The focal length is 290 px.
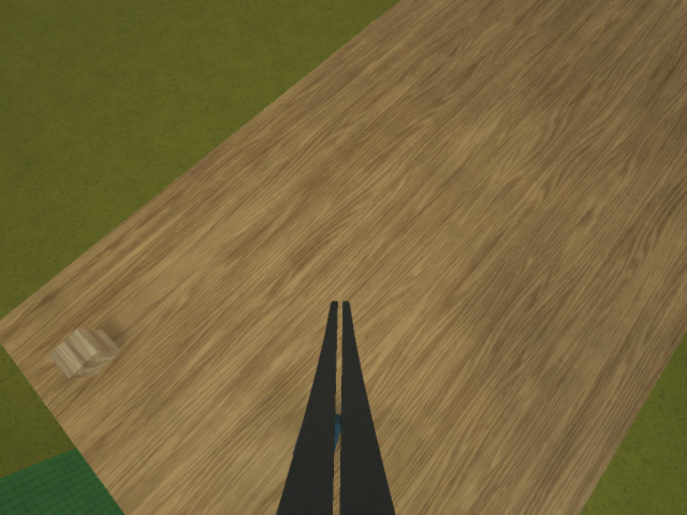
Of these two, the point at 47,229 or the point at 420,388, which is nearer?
the point at 420,388

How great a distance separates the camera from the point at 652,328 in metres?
0.302

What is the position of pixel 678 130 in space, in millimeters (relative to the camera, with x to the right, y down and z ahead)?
(427, -162, 371)

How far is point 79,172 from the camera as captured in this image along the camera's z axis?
3.659ft

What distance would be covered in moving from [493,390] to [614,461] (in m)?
1.004

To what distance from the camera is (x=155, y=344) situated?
0.958 ft

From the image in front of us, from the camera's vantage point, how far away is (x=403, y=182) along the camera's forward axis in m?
0.346

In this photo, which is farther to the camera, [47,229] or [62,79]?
[62,79]

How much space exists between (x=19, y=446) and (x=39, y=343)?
0.987 metres

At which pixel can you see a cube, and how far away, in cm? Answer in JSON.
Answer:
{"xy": [84, 353], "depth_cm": 26.0}

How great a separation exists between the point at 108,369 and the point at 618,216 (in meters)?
0.572

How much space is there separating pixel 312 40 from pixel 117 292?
143.5 cm

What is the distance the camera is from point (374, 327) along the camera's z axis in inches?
11.77

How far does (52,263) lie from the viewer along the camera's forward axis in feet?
3.331

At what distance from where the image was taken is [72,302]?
0.993ft

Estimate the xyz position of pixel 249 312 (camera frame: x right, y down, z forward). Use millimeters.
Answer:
(-97, 57, 302)

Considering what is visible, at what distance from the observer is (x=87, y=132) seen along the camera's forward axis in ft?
3.822

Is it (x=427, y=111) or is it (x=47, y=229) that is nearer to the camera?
(x=427, y=111)
